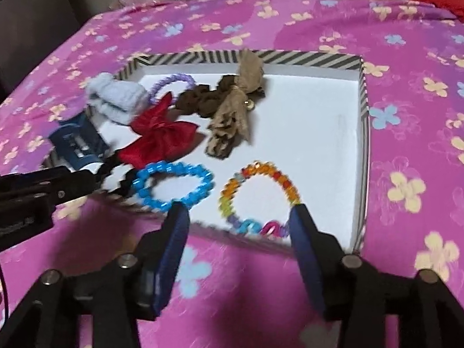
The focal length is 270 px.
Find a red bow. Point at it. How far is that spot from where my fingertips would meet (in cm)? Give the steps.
Where the fingertips would meet: at (238, 214), depth ~ 12.9 cm
Red bow: at (164, 140), depth ~ 26.3 cm
Forward = object depth - fingertip depth = 26.3 - 12.9 = 13.4 cm
Right of the fingertips ~ -7.3 cm
Down from the fingertips ~ -3.7 cm
Straight-line distance = sqrt(forward**2 + right**2 + down**2) = sqrt(13.4**2 + (-7.3)**2 + (-3.7)**2) = 15.7 cm
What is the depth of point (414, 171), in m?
0.199
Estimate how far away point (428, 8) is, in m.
0.385
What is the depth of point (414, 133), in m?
0.227
